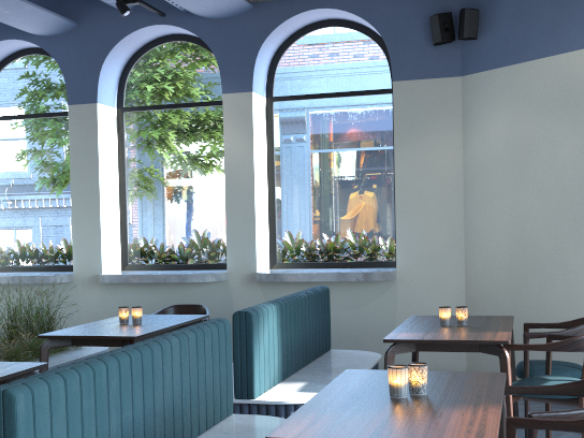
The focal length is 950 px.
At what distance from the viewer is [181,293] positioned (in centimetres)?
910

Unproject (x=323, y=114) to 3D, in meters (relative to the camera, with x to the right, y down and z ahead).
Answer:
(0.30, -1.01, 9.29)

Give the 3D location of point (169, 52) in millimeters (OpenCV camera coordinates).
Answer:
(-1249, -1690, 9657)

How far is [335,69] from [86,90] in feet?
8.02

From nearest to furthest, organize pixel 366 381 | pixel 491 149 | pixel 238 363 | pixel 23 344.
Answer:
pixel 366 381, pixel 238 363, pixel 23 344, pixel 491 149

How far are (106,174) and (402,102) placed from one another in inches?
119

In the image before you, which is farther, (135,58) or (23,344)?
(135,58)

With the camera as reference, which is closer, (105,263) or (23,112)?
(105,263)

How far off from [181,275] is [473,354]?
2.71m

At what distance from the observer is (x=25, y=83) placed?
1004 cm

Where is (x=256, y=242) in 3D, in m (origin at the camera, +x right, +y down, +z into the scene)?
(-0.34, 0.22, 8.93)

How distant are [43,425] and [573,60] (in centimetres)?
567

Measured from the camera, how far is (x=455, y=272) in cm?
850

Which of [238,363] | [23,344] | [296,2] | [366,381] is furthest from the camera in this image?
[296,2]

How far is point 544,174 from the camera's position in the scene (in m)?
7.69

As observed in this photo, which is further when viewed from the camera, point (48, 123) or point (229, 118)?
point (48, 123)

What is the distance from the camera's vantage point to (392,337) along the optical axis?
5.58m

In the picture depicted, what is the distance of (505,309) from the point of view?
8.07 meters

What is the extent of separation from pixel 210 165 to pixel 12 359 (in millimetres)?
3501

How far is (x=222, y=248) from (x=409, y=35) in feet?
8.96

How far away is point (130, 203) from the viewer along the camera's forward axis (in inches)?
384

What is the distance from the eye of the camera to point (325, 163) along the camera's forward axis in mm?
9284

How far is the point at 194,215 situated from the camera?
9.59 m
